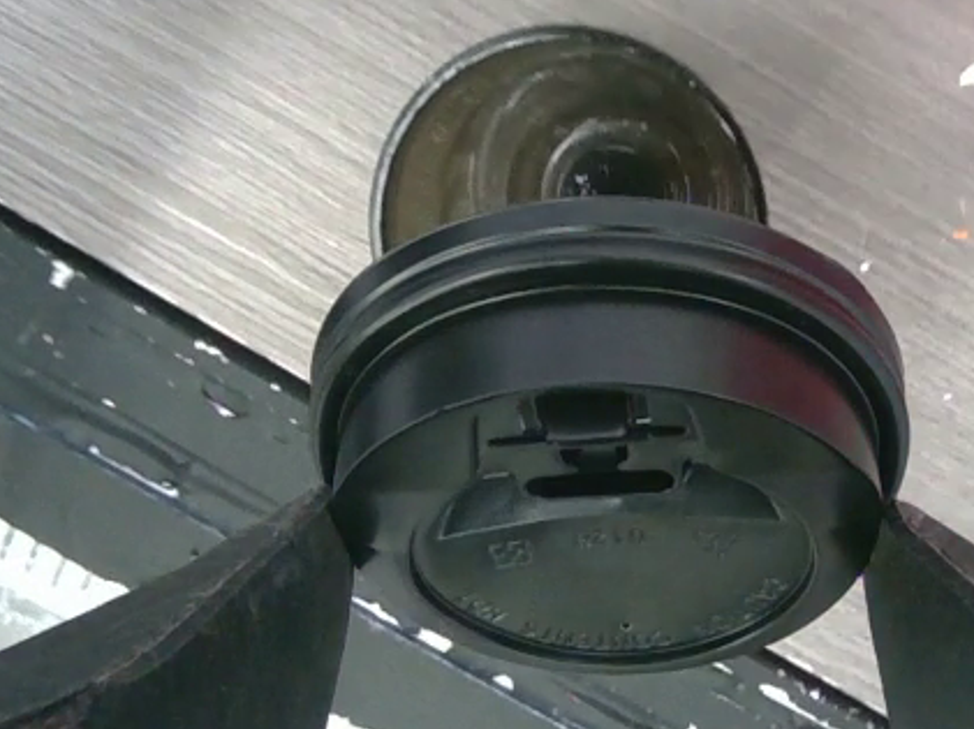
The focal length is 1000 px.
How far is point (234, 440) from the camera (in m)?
0.347
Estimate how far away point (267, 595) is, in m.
0.111
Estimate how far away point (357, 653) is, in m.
0.363
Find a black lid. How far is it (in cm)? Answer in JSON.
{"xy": [611, 422], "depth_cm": 11.4}
